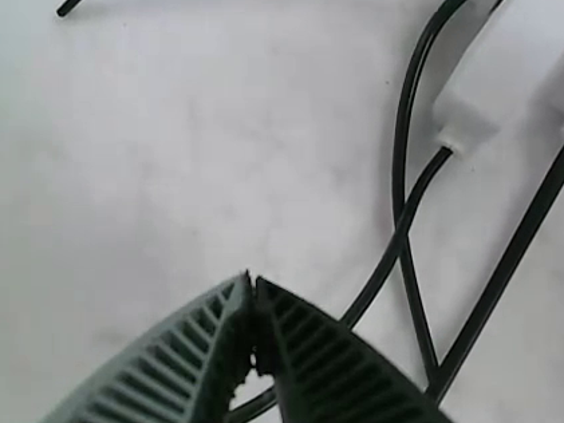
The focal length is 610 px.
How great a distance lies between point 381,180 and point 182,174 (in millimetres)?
55

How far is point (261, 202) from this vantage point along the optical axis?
0.547 feet

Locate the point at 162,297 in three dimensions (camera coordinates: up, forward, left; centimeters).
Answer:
(-2.3, 16.7, 3.2)

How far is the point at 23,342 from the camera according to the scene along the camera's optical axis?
0.170 meters

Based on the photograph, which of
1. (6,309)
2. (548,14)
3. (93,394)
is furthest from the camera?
(6,309)

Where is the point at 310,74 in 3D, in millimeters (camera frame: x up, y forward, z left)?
(38, 169, -8)

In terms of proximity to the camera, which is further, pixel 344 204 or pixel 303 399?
pixel 344 204

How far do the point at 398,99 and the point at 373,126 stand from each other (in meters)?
0.010

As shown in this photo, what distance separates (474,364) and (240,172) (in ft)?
0.256

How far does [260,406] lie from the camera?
0.153 m

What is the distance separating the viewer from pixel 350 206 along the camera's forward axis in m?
0.164

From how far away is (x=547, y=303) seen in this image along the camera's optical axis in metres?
0.154

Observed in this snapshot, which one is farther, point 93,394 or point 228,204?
point 228,204

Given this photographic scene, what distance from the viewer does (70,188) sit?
0.569 feet

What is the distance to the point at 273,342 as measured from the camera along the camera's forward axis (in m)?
0.112

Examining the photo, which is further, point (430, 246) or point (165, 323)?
point (430, 246)

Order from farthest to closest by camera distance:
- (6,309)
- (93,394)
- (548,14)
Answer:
(6,309)
(548,14)
(93,394)

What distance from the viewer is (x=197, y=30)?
0.570 feet

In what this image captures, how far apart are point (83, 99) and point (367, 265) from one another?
0.094m

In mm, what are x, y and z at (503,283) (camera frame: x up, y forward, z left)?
(-17, 151, -54)

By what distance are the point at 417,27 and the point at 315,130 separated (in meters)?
0.040

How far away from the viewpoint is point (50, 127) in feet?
0.577
